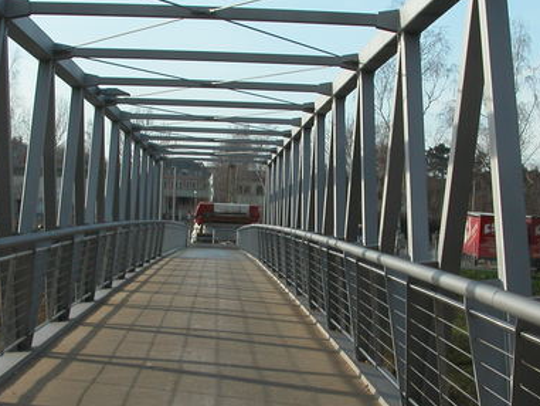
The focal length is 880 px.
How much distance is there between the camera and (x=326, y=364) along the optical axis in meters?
6.38

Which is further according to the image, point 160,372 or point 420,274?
point 160,372

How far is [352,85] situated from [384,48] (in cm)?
242

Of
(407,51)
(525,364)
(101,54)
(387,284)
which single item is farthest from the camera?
(101,54)

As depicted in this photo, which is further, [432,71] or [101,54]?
[432,71]

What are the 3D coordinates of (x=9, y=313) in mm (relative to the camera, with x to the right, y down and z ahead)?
(-1889, 795, 6208)

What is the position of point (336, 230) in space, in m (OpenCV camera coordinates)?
(0.89, 0.38, 11.89)

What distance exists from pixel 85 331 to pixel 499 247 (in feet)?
14.6

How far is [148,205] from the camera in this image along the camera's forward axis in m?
27.6

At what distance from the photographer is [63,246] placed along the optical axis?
27.3 feet

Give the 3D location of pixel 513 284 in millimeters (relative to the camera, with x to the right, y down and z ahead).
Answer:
(1135, 383, 4175)

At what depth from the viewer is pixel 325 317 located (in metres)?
7.92

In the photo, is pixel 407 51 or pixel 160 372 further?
pixel 407 51

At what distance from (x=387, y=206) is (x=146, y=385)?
3139 millimetres

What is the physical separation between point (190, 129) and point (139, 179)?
15.2 ft

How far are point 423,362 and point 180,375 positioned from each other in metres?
1.76

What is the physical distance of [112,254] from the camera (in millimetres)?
12394

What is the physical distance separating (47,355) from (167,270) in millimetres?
11073

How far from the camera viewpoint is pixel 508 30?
185 inches

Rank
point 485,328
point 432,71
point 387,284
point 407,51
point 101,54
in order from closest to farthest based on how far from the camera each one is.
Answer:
point 485,328 → point 387,284 → point 407,51 → point 101,54 → point 432,71

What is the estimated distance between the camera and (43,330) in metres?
7.24

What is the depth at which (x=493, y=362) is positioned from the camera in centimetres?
381

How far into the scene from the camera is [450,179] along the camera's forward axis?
5.13 metres
